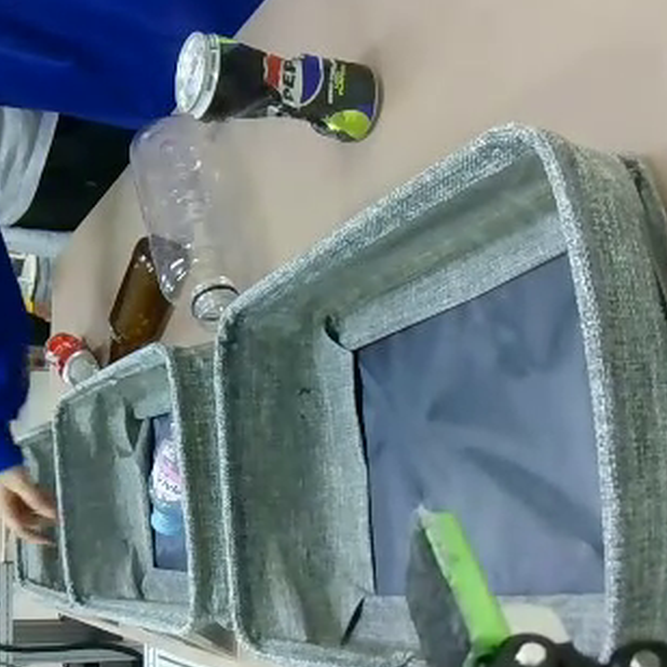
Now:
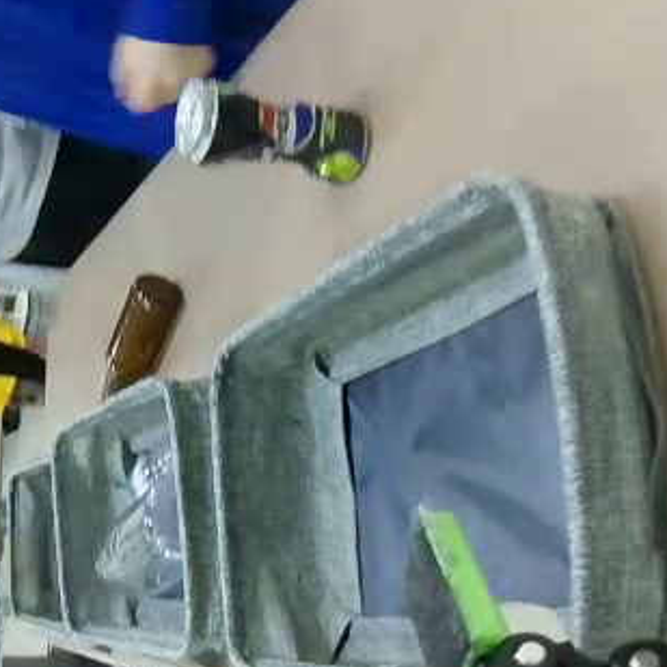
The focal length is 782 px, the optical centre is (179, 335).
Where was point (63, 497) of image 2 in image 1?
[66, 465]
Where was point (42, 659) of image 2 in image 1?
[53, 623]
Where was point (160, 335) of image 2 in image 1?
[164, 299]
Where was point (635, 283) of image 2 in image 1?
out of view
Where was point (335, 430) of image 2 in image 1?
[346, 399]
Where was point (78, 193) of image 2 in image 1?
[80, 157]
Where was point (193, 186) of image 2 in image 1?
[195, 145]
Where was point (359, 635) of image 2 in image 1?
[372, 615]
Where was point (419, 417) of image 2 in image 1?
[435, 387]
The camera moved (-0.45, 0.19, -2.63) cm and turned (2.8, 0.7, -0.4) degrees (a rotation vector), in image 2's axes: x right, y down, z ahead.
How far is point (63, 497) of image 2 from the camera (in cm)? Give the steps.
In image 1: (66, 465)
Lens distortion: small
Without the rotation = (66, 465) rotated by (-2.8, -0.7, 0.4) degrees = (54, 504)
Shift in x = 54 − 63 = -9 px, too small to triangulate
Estimated depth ≈ 81.8 cm
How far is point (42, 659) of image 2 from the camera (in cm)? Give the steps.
In image 1: (53, 623)
Lens distortion: too large to triangulate
Estimated depth ≈ 253.1 cm
